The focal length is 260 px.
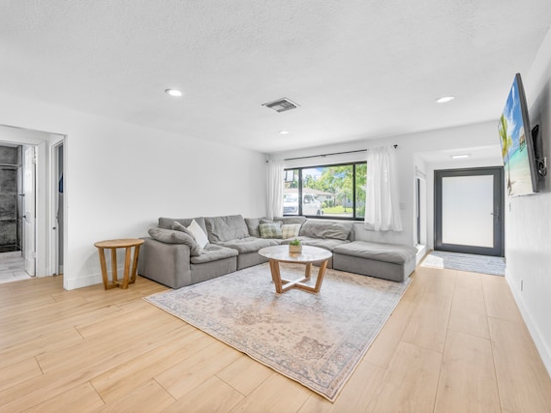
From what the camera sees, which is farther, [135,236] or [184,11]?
[135,236]

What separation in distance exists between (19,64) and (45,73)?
0.19 m

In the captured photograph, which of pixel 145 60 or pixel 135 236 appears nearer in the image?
pixel 145 60

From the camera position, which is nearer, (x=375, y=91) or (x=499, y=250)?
(x=375, y=91)

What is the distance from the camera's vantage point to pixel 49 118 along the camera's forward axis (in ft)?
10.3

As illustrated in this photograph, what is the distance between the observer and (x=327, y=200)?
595cm

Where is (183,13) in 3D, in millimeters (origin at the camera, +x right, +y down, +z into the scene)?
(-602, -1261, 1651)

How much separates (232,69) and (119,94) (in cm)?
146

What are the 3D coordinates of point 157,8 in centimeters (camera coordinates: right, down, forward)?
(-75, -126, 160)

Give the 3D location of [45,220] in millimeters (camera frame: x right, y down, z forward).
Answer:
(-3670, 217, 3965)

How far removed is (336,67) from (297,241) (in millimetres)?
2146

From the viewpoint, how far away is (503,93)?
2.95 metres

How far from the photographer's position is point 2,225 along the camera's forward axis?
5.36m

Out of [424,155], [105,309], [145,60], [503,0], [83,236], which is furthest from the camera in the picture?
[424,155]

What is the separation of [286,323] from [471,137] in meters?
4.06

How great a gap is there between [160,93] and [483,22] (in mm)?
2912

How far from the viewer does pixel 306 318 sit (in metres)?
2.62

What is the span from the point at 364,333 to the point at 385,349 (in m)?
0.25

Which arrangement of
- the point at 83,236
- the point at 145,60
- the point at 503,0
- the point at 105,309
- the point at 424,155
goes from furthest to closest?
1. the point at 424,155
2. the point at 83,236
3. the point at 105,309
4. the point at 145,60
5. the point at 503,0

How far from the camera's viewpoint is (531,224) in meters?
2.44

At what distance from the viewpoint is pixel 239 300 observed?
305cm

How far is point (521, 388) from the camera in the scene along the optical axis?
1.73m

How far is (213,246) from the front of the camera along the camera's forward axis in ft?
14.4
